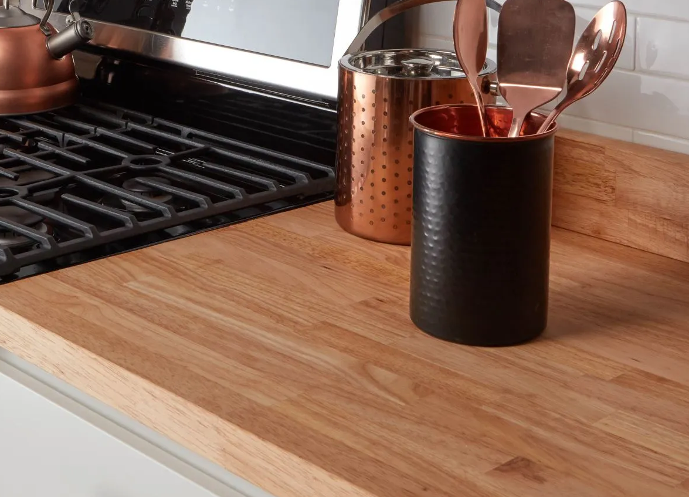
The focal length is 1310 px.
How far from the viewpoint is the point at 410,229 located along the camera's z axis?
4.87 ft

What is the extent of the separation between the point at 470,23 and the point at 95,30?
980 millimetres

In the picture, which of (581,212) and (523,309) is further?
(581,212)

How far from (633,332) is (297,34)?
2.54 feet

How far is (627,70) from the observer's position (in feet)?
5.30

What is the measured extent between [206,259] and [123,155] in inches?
15.2

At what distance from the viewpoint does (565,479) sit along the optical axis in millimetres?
966

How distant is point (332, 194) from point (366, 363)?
57 centimetres

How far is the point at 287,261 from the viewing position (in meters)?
1.44

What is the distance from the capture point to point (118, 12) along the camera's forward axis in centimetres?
215

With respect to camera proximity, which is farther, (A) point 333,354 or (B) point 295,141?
(B) point 295,141

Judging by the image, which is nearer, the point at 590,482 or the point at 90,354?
the point at 590,482

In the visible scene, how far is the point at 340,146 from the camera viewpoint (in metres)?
1.54

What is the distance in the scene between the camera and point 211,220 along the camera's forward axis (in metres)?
1.55

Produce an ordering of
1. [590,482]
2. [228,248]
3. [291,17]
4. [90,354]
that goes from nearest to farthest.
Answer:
[590,482] → [90,354] → [228,248] → [291,17]

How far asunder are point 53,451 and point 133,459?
0.41ft

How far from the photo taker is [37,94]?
2.00 m

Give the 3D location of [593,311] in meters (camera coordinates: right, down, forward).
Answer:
(0.25, 0.06, 1.33)

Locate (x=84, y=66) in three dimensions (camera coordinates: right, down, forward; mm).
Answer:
(-455, -319, 2268)

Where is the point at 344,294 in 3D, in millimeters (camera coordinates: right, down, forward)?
(0, 47, 1346)

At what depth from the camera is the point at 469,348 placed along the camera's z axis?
1220 mm

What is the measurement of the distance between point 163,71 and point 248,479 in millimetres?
1162

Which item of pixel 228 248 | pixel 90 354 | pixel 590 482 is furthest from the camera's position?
pixel 228 248
